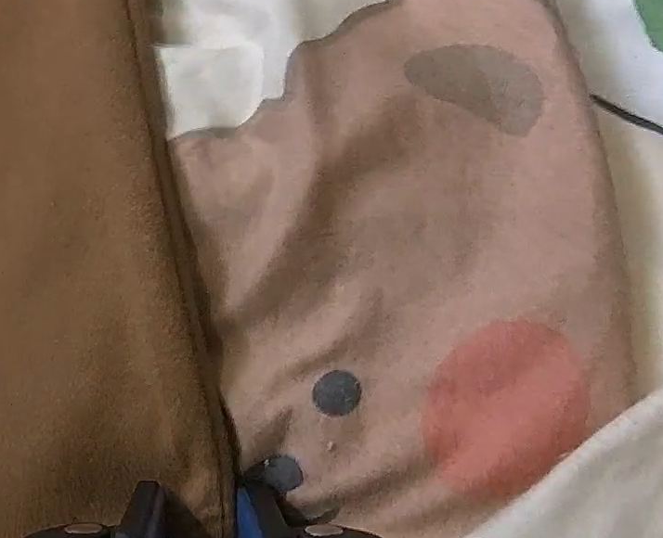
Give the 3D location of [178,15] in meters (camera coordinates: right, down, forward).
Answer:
(-0.043, -0.077, 0.195)

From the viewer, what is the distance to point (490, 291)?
0.484 ft

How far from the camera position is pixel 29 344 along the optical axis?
0.574 ft

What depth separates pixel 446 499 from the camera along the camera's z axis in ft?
0.456

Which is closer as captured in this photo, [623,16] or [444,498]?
[444,498]

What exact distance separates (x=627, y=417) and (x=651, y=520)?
0.066 ft

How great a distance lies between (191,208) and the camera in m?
0.175

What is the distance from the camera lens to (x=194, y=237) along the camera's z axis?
173mm

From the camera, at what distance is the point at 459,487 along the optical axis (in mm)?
139

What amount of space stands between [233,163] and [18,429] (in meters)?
0.091

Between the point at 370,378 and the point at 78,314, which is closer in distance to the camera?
the point at 370,378

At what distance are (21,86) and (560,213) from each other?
6.49 inches

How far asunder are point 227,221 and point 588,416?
3.81 inches

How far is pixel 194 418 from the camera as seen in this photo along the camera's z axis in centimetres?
15.7

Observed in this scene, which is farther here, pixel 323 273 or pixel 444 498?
pixel 323 273

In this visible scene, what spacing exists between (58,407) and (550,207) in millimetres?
130

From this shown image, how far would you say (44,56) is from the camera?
0.203m

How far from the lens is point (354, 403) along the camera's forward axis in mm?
152

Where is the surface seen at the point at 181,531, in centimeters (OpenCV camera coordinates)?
(-3.1, 5.6, 13.8)

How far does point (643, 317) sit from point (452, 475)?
0.054m

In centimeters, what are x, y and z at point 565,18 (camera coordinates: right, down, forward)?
(6.3, -6.6, 16.8)
